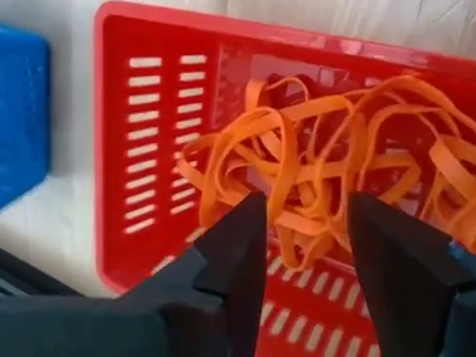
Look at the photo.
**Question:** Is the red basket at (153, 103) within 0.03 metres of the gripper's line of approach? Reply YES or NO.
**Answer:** NO

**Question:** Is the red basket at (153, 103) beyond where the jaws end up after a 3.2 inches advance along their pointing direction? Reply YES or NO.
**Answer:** NO

